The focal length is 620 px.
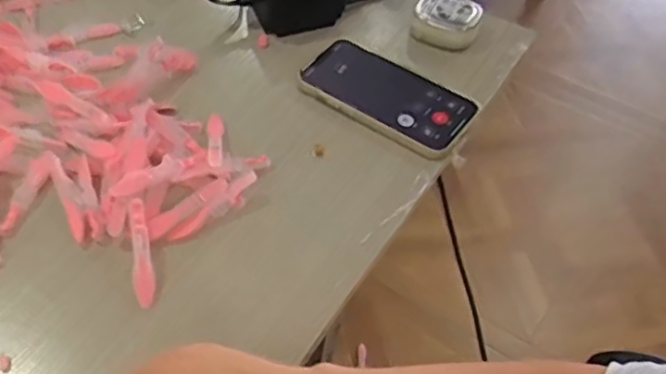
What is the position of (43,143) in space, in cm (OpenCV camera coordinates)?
(-23.2, -3.5, 47.7)

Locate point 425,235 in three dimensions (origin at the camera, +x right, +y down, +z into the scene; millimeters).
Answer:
(187, 104, 1319)

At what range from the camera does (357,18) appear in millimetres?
621

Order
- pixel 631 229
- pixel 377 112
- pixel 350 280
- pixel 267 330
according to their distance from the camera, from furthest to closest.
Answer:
pixel 631 229 → pixel 377 112 → pixel 350 280 → pixel 267 330

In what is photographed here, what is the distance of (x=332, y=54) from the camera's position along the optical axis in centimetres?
55.3

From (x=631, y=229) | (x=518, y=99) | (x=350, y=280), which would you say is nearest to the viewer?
(x=350, y=280)

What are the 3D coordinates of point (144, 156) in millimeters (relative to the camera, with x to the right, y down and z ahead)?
(-144, -23, 461)

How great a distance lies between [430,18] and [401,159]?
151 millimetres

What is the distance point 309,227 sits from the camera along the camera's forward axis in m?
0.464

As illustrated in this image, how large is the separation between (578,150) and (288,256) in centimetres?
135.3

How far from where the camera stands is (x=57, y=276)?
0.415 meters

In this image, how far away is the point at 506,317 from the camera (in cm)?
135.3

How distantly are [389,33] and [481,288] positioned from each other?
35.18 inches

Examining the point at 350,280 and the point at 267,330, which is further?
the point at 350,280

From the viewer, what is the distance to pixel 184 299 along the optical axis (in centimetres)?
41.1

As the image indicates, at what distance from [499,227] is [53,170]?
1137 millimetres

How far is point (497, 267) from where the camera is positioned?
1403 mm

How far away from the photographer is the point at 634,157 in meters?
1.642

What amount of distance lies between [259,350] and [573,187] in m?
1.302

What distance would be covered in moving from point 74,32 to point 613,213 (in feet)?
4.285

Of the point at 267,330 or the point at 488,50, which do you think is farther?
the point at 488,50

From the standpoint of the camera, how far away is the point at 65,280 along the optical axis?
41.4cm
